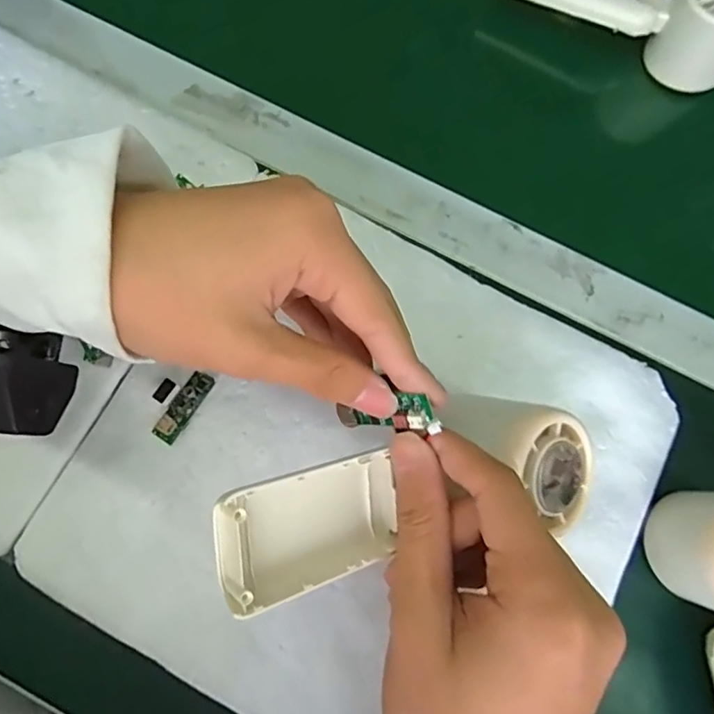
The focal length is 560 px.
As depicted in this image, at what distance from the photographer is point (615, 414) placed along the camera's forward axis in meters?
0.319

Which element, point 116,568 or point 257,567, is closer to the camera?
point 257,567

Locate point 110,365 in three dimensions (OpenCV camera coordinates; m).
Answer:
(-0.129, 0.004, 0.280)

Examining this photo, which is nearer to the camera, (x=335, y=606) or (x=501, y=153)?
(x=335, y=606)

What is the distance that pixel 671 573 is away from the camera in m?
0.301

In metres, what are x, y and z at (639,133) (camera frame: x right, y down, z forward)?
(0.215, -0.174, 0.439)

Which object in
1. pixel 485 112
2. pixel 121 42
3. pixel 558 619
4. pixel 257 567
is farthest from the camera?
pixel 485 112

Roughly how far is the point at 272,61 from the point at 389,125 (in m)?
0.139

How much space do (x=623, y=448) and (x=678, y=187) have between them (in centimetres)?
37.3

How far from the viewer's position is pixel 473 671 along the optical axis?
0.180 meters

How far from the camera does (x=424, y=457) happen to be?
21.4cm

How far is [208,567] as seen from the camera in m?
0.271

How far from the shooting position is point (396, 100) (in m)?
0.541

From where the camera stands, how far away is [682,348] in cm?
34.3

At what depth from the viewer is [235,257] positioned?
0.167 meters

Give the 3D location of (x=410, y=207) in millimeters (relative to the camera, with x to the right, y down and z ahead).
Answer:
(31, -92, 340)

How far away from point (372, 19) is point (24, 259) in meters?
0.411

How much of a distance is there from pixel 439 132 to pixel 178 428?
0.439 metres

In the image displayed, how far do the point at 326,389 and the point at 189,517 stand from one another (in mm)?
120

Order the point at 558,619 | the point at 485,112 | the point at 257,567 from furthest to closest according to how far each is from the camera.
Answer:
the point at 485,112 → the point at 257,567 → the point at 558,619

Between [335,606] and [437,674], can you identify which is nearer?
[437,674]

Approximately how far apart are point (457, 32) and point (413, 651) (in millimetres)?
484

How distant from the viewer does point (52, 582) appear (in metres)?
0.262
